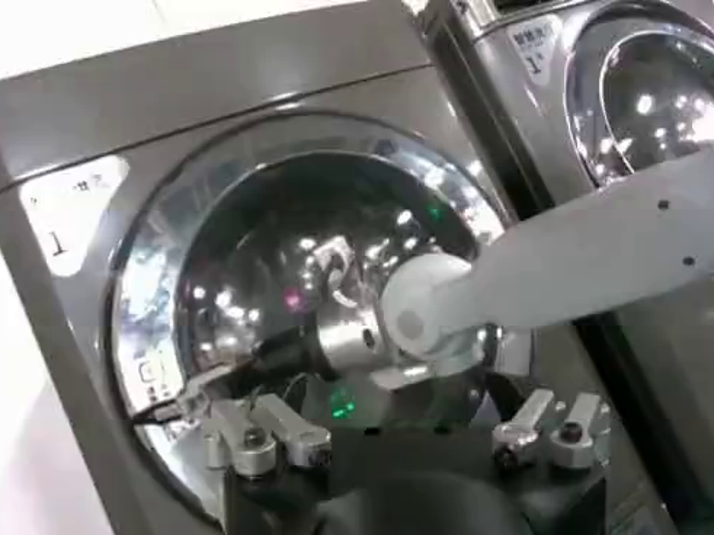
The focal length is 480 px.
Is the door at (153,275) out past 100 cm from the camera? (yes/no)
No
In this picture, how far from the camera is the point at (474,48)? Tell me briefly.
It's roughly 86.3 cm from the lens.
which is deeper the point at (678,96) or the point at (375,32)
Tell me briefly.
The point at (678,96) is deeper.
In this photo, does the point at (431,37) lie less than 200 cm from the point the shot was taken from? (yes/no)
Yes
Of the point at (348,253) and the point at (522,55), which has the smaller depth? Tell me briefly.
The point at (348,253) is nearer the lens.
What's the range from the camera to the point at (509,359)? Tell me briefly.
Estimated at 65.3 cm.
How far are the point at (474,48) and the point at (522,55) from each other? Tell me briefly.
Around 9.0 cm.
